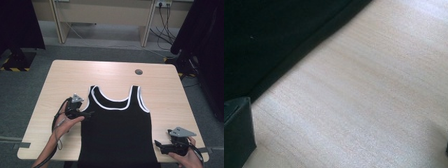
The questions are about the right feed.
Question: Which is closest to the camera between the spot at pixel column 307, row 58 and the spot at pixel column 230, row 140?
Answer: spot at pixel column 230, row 140

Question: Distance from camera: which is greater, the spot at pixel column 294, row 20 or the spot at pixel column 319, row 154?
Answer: spot at pixel column 294, row 20

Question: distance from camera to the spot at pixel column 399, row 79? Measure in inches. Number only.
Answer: 4.8

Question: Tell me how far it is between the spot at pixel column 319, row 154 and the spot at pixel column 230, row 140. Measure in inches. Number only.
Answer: 1.6

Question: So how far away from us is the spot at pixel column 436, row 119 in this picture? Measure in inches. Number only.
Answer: 4.4

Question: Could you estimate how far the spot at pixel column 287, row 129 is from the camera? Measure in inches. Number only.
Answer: 4.2

